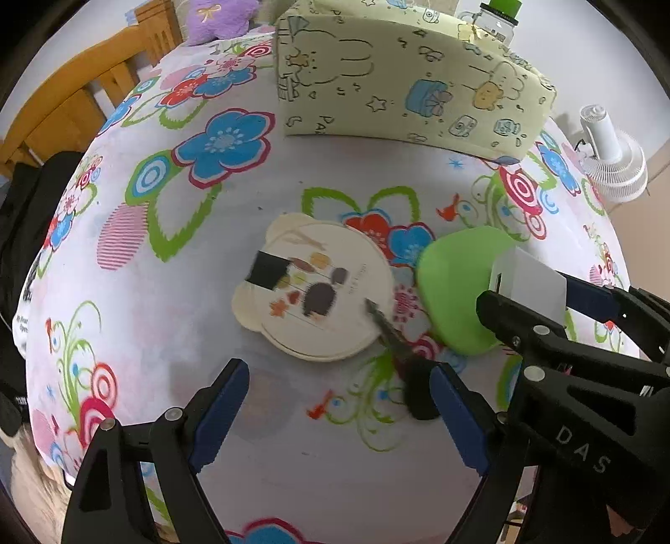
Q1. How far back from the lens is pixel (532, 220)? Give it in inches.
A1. ~6.5 in

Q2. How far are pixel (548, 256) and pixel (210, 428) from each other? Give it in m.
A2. ~0.246 m

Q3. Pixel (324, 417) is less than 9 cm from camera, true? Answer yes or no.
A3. No

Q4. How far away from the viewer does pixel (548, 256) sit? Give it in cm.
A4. ~15.8 cm

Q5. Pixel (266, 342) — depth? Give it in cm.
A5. ~12.5 cm

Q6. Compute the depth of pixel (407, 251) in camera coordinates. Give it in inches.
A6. ~5.7 in

